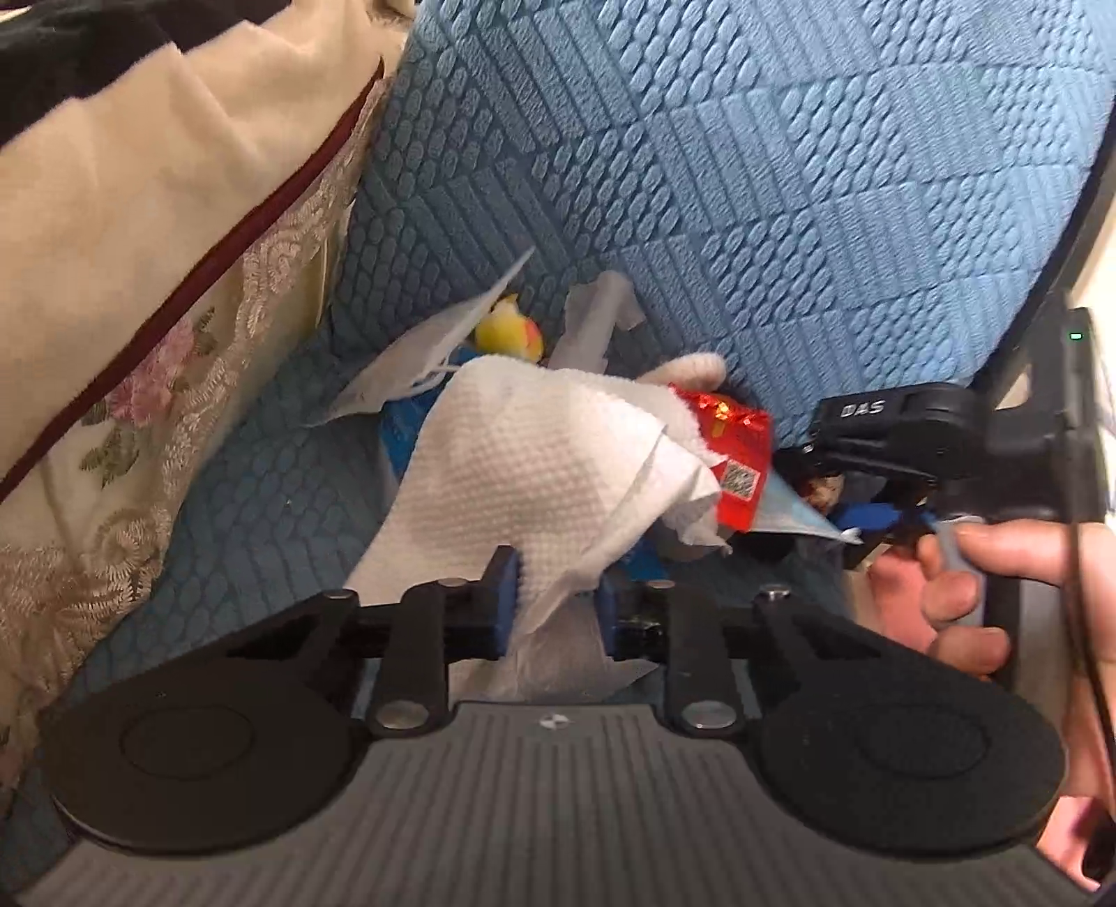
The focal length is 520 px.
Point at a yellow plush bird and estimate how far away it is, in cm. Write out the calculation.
Pixel: (510, 335)
Opposite edges: (480, 320), (540, 332)
Size in pixels = sqrt((540 - 480)^2 + (332 - 320)^2) = 61 px
Physical size ≈ 2.9 cm
Depth = focal length * physical size / size in pixels = 520 * 2.9 / 61 = 24.7 cm
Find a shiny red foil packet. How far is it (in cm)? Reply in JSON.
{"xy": [733, 454], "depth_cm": 20.5}
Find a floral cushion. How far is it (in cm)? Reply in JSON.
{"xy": [140, 349], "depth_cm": 11.1}
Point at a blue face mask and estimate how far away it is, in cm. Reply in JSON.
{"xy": [796, 513], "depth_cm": 21.4}
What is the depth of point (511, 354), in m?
0.243
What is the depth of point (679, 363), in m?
0.245
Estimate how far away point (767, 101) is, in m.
0.182
